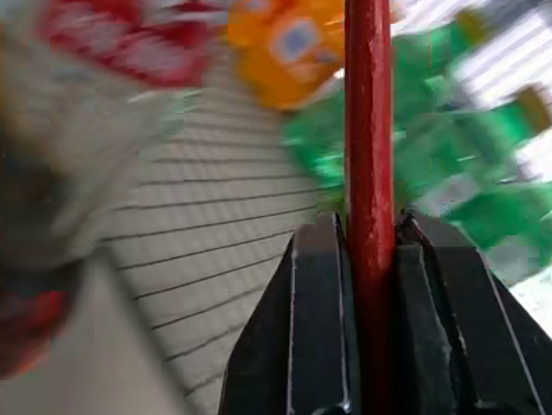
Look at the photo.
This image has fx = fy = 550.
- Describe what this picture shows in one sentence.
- A black gripper holds a worn red rod upright in front of a blurry scene of green bottles and other colourful items around a pale surface with dark lines.
- What distance separates the point located at 369,68 from the camera? [cm] No need to be exact.
- 8 cm
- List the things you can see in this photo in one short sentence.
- There is a red rod, black gripper jaws, green bottles, an orange item, a red package and a pale surface with dark lines.
- How far does pixel 277,171 lie from the point of view of this shot? [cm] No need to be exact.
- 36 cm
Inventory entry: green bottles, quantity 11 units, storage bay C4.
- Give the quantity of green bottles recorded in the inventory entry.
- 11 units
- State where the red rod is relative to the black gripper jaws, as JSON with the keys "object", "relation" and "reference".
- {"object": "red rod", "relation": "between", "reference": "black gripper jaws"}
